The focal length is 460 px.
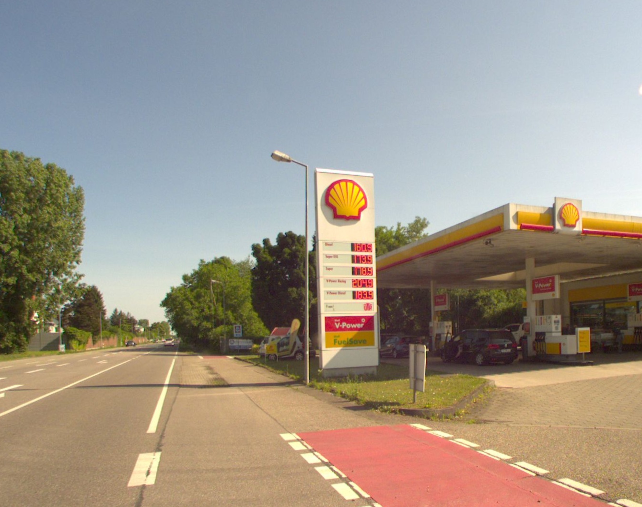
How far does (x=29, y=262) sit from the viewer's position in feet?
210

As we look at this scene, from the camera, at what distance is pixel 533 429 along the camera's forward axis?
723 cm

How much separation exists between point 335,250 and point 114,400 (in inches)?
313

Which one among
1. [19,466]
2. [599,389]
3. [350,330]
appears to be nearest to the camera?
[19,466]

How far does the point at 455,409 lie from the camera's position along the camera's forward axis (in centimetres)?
928

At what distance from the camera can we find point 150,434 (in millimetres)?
7411

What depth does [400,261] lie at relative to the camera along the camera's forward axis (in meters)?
22.4

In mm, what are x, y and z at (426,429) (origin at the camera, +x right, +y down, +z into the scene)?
(1773, 2883, 7246)

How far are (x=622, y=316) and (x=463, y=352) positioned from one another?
13.4m

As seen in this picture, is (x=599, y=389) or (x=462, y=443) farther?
(x=599, y=389)

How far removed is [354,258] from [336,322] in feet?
7.42

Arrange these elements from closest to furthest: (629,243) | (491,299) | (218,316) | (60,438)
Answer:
1. (60,438)
2. (629,243)
3. (491,299)
4. (218,316)

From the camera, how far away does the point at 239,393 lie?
43.6ft

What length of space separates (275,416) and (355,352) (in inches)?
274

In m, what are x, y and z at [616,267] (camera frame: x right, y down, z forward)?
(16.50, 0.66, 24.44)

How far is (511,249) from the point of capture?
18.6 metres

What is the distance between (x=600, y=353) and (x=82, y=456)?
24.5 meters

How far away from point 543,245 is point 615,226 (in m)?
2.58

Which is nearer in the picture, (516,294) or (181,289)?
(516,294)

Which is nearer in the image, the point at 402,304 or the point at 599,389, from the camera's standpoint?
the point at 599,389

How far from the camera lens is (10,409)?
10815 millimetres

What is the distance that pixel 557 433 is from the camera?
6770mm

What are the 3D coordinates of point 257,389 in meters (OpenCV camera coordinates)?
(-1.91, 4.16, 14.15)
